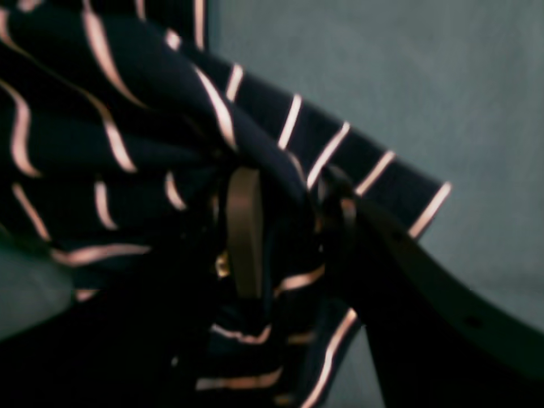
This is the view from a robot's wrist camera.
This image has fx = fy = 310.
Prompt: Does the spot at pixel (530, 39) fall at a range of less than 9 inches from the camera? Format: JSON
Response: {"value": true}

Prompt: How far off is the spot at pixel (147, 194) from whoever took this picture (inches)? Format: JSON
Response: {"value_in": 5.0}

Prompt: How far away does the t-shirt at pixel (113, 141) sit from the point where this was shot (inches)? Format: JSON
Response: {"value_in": 4.9}

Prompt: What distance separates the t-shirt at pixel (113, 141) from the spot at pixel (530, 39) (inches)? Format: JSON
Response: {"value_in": 7.3}

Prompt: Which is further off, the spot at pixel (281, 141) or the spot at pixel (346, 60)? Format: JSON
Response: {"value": "spot at pixel (346, 60)"}

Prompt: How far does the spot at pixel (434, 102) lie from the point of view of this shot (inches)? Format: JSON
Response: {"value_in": 5.4}

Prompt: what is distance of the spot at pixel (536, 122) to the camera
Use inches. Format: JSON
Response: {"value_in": 5.1}

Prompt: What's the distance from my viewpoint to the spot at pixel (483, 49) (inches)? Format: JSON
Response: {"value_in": 5.3}

